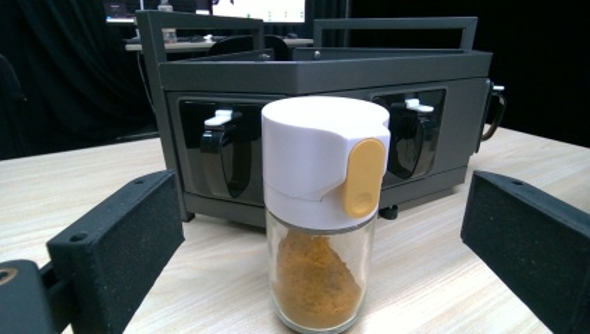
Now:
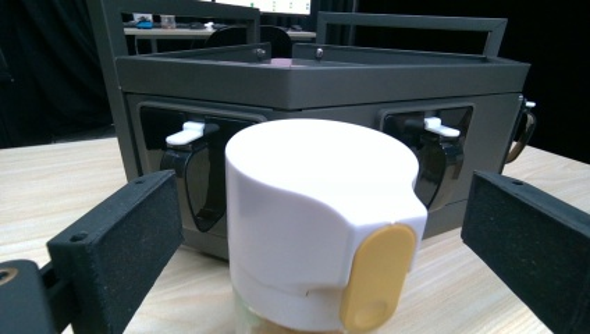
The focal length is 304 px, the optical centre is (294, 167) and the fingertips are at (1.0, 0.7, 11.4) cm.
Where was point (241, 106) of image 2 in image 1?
[260, 94]
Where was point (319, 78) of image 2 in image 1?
[320, 69]
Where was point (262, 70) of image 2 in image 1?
[275, 65]
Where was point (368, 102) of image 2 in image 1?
[359, 87]
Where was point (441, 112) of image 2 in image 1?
[419, 94]
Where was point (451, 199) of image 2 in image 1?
[432, 169]
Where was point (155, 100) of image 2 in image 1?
[191, 95]
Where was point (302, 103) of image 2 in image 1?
[308, 89]
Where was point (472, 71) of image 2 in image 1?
[443, 60]
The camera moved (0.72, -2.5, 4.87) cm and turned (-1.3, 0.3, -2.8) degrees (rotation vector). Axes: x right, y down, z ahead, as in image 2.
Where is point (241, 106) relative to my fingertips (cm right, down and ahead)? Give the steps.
In image 1: (260, 94)
Lens distortion: small
With the camera's turn undone = (260, 94) rotated by (1.3, -0.3, 2.8) degrees = (262, 85)
Disparity in x = 262 - 241 = 21 px
Pixels from centre = 262 - 294 = -32 px
Depth = (focal length · move right - pixels from centre · move ahead) / disparity = (304 · 0.72 - (-32) · 4.87) / 21 = (218.88 - (-155.84)) / 21 = 374.72 / 21 = 17.8 cm
Right of the camera = (x - centre x) · depth / focal length = (241 - 294) · 17.8 / 304 = -3.1 cm
Down from the camera = (y - centre y) · depth / focal length = (106 - 167) · 17.8 / 304 = -3.6 cm
Offset = (right, down, depth) - fingertips = (-3.1, -3.6, 17.8) - (1.0, 0.7, 11.4) = (-4.1, -4.3, 6.4) cm
Between the fingers? no
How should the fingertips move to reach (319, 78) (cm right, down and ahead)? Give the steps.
In image 1: (320, 69)
Lens distortion: small, but there's too little parallax to triangulate reliably
Depth by eye ≈ 16.3 cm
Right of the camera = (x - centre x) · depth / focal length = (319 - 294) · 16.3 / 304 = 1.3 cm
Down from the camera = (y - centre y) · depth / focal length = (78 - 167) · 16.3 / 304 = -4.8 cm
Offset = (right, down, depth) - fingertips = (1.3, -4.8, 16.3) - (1.0, 0.7, 11.4) = (0.3, -5.5, 4.9) cm
Between the fingers? no
